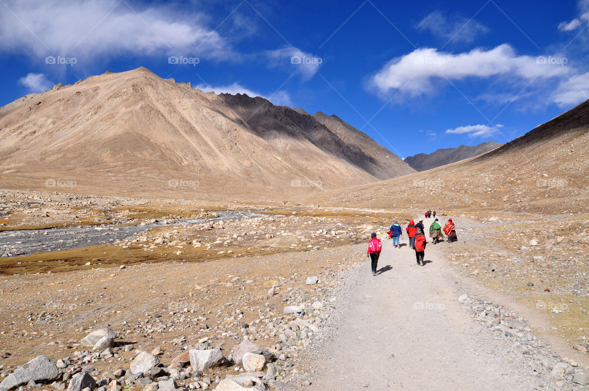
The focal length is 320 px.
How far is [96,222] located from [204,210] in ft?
82.4

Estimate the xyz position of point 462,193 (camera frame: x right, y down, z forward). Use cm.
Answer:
(3886, -57, 7306)

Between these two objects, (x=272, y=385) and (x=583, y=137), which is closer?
(x=272, y=385)

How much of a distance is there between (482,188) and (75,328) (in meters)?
79.7

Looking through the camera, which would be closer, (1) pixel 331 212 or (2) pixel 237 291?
(2) pixel 237 291

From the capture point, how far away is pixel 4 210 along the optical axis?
5491cm

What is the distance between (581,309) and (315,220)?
124ft

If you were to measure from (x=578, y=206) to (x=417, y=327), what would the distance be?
48085 millimetres

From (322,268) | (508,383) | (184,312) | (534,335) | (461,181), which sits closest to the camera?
(508,383)

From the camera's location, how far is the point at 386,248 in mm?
22016

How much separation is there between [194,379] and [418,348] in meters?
5.11

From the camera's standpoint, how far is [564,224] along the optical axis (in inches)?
811

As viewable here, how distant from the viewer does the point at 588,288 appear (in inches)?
431

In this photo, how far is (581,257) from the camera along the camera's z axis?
1432 cm

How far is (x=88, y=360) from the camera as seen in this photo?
7750 millimetres

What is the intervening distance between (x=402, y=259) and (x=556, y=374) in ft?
38.6

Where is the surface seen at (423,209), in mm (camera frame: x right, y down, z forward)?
(27932, 2933, 68562)

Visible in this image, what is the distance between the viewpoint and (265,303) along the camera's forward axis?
1208 cm

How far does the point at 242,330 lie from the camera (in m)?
9.48

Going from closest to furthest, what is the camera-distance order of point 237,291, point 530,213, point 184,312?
point 184,312
point 237,291
point 530,213

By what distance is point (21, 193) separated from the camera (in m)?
74.4

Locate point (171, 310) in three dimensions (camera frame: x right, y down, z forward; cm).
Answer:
(-472, 443, 1212)

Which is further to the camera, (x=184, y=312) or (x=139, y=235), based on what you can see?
(x=139, y=235)
